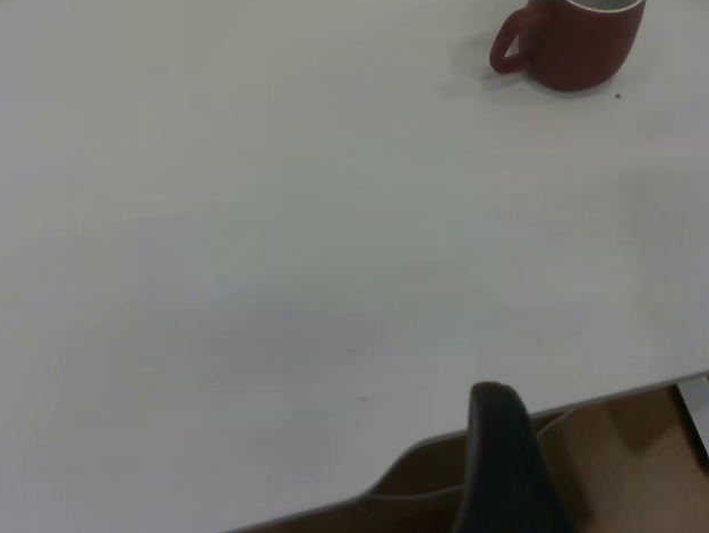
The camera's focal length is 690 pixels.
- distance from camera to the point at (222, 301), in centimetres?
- 49.0 centimetres
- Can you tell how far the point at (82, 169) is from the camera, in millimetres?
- 539 millimetres
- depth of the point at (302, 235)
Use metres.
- 0.517 metres
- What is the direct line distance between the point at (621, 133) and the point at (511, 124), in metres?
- 0.089 metres
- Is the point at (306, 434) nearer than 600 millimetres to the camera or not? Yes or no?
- Yes
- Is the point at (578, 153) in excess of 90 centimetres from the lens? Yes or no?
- No
